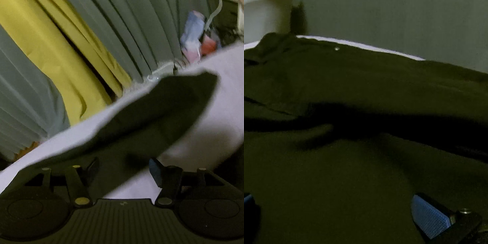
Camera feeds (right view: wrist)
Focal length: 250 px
Prompt: between the spot at <453, 32> and the white chair at <260, 13> which is further from camera
Response: white chair at <260, 13>

Prompt: Which is at less depth: the spot at <288, 236> or the spot at <474, 22>?
Response: spot at <288, 236>

Prompt: Which lies at a shorter distance from the camera: the spot at <468, 55> or the spot at <327, 23>?
Response: spot at <468, 55>

Prompt: Which of the spot at <463, 18> and the spot at <340, 28> is at the front, depth-wise?
Response: spot at <463, 18>

Prompt: how far the white chair at <260, 13> from the spot at <474, 22>
Measure in cm.
Response: 99.8

